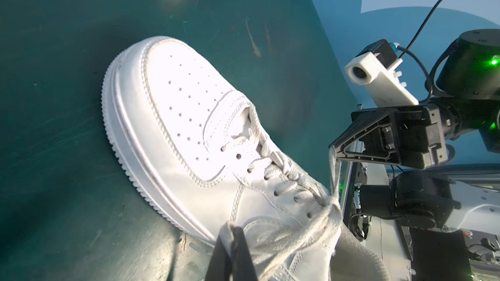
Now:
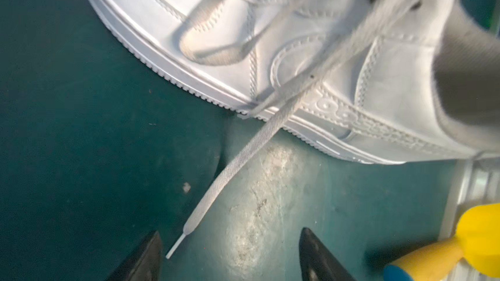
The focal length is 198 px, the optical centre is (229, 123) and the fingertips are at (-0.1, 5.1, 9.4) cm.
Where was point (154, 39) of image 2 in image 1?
[158, 176]
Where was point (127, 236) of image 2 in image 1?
out of view
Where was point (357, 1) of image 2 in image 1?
[301, 212]
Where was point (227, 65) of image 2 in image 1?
[210, 213]
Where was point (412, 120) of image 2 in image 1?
out of view
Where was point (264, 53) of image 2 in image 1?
[240, 217]
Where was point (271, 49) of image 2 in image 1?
[246, 216]
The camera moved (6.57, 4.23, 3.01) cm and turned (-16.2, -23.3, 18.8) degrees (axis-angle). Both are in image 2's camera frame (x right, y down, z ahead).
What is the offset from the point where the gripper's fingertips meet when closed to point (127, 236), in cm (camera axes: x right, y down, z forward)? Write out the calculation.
Same point in image 1: out of view, so can't triangulate
Depth by eye ≈ 12.8 cm
Right of the camera ≈ -6.6 cm
Down from the camera ≈ 6.8 cm
Offset = (right, down, depth) - fingertips = (-6.6, 6.8, 12.8) - (-0.1, 5.1, 9.4) = (-6.5, 1.7, 3.4) cm
Is that point where the fingertips would close? no
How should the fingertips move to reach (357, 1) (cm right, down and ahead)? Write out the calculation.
Same point in image 1: (301, 212)
Lens distortion: small, but non-square pixels can throw off triangulation
Depth by eye ≈ 8.4 cm
Right of the camera ≈ 5.4 cm
Down from the camera ≈ -4.8 cm
Offset = (right, down, depth) - fingertips = (5.4, -4.8, 8.4) - (-0.1, 5.1, 9.4) = (5.5, -9.9, -1.0) cm
Is that point where the fingertips would close? no
